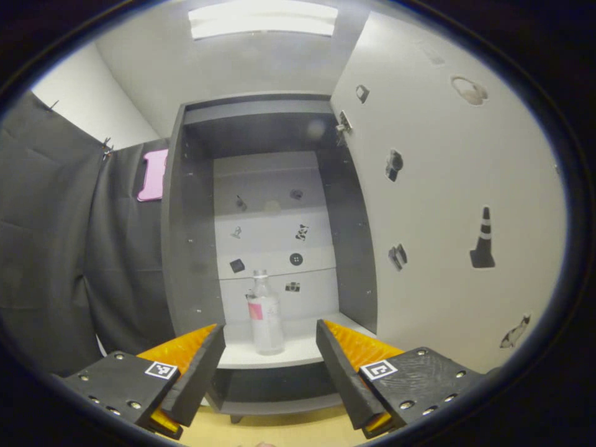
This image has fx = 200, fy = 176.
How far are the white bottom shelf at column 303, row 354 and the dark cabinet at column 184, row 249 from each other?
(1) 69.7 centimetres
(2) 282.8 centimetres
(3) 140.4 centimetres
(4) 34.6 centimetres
(4)
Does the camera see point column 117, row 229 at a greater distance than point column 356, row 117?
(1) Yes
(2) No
(1)
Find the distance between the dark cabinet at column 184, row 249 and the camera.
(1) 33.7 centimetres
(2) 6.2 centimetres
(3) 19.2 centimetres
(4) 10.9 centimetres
(1)
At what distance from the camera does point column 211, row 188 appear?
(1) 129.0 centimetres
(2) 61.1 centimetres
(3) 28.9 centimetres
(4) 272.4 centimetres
(2)
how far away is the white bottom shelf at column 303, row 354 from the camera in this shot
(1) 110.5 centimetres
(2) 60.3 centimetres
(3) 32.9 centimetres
(3)
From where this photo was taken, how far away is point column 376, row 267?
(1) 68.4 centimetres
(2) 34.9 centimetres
(2)
